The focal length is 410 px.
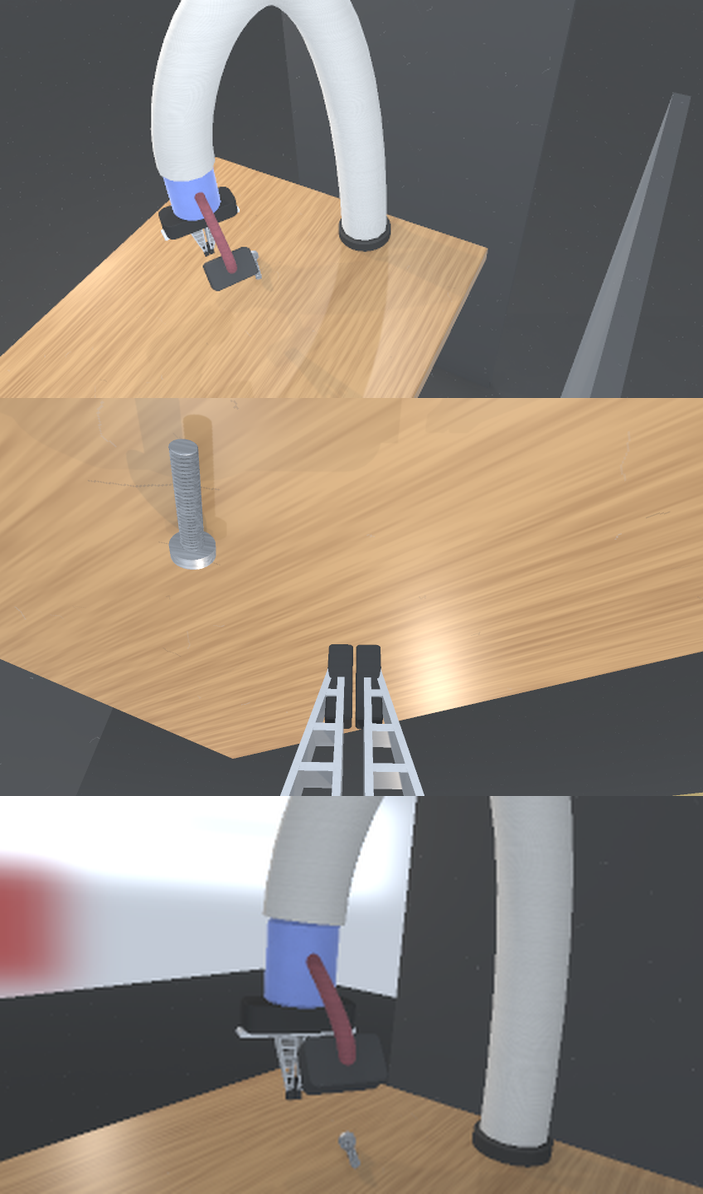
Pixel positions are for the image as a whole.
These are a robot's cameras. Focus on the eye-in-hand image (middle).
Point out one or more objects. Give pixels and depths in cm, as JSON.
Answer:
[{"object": "bolt", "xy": [189, 509], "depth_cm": 15.9}]

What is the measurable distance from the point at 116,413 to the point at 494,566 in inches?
6.63

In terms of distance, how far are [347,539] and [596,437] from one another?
0.337 feet

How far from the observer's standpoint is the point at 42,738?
1.751ft

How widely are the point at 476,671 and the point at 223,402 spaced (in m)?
0.219

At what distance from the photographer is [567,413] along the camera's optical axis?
0.465 ft

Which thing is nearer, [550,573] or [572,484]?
[572,484]

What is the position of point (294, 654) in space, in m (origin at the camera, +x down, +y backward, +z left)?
(0.036, -0.262, 0.036)

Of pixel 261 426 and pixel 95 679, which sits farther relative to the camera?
pixel 95 679

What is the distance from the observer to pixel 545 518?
0.176 m

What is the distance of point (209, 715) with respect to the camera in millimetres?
335

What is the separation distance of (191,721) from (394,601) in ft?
0.739

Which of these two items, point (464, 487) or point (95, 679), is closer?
point (464, 487)

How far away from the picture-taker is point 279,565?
20.1cm

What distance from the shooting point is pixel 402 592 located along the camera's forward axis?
21.5 cm

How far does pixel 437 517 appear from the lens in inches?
6.97

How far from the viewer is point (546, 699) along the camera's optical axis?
2.164 m

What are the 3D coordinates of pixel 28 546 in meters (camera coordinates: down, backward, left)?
(-0.024, -0.194, 0.153)
